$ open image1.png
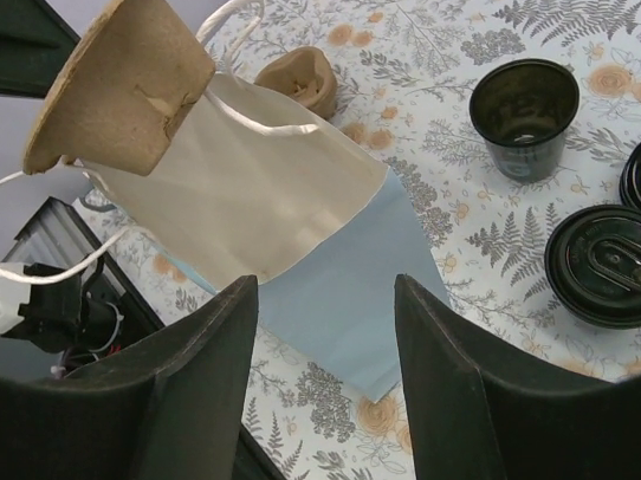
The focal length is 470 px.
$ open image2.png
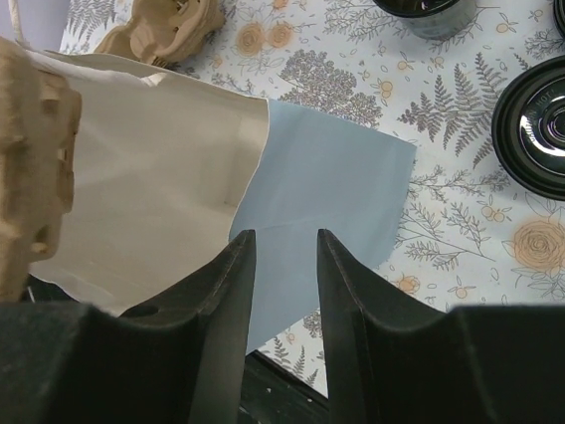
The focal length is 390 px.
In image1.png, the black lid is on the right.
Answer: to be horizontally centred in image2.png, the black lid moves left.
